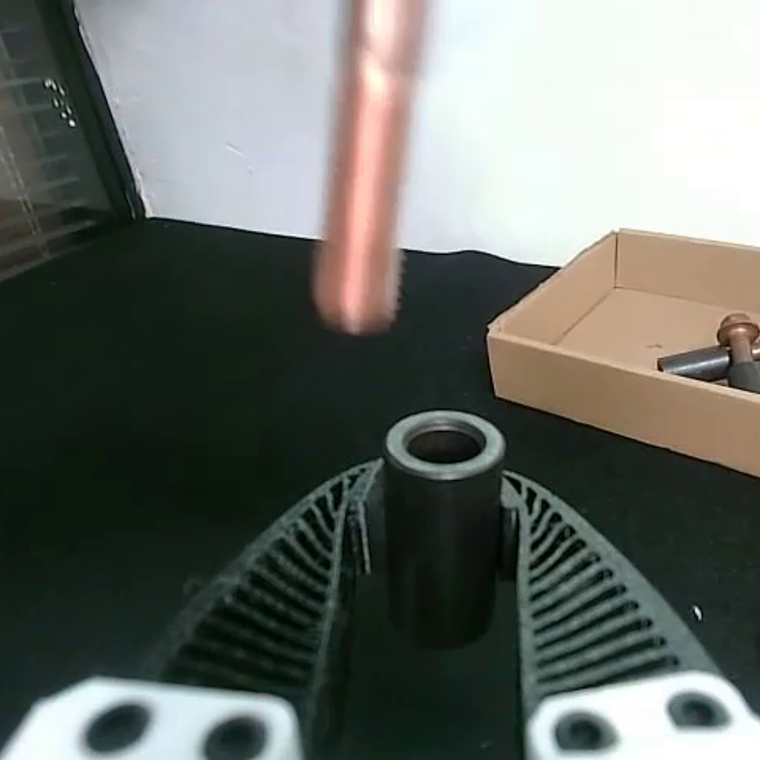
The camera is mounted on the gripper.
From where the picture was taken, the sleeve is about 11.9 centimetres away.
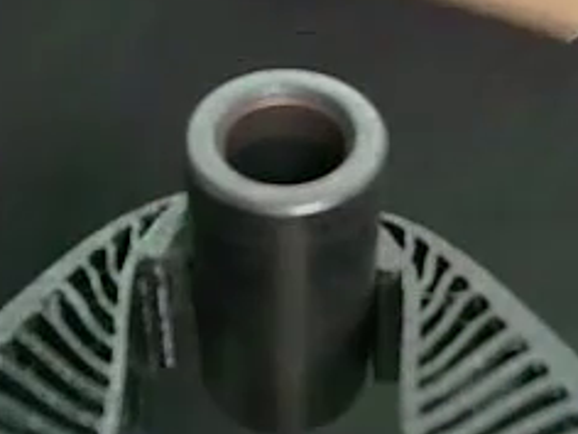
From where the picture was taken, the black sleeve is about 10.3 centimetres away.
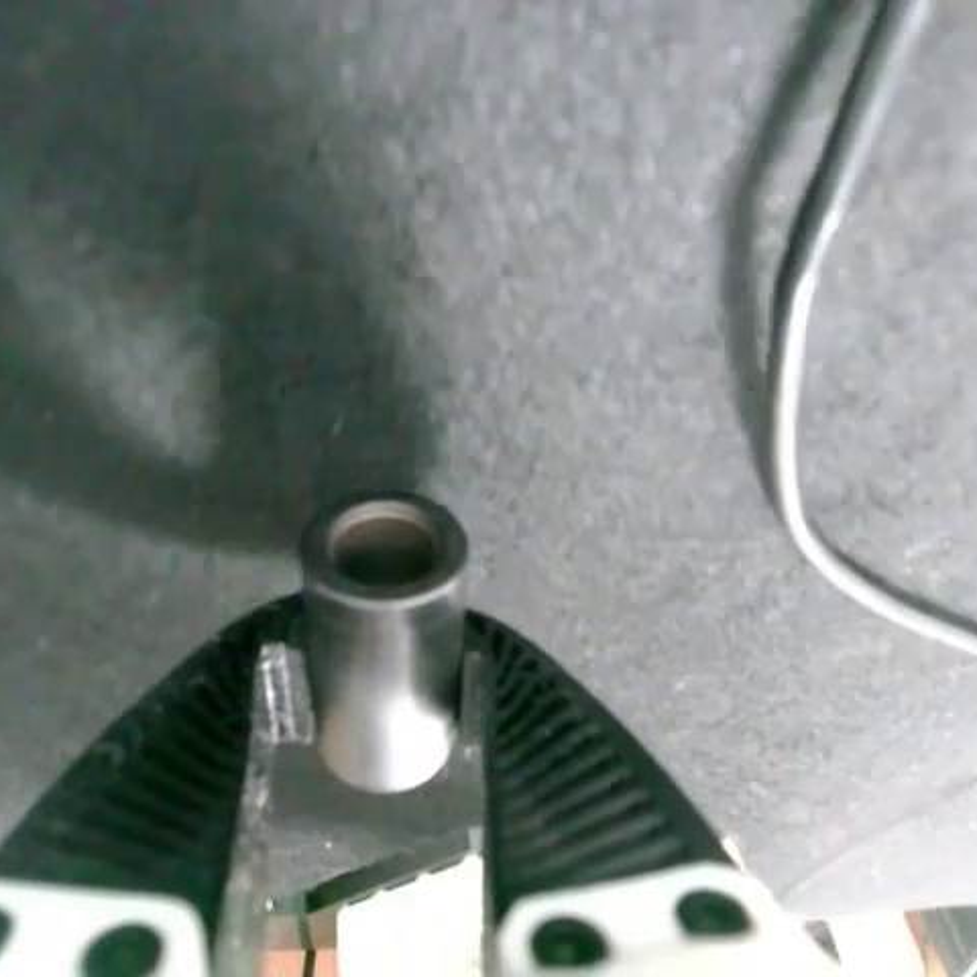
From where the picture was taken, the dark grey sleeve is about 10.3 centimetres away.
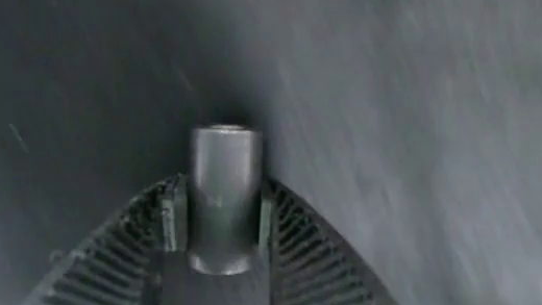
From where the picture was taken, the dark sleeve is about 12.2 centimetres away.
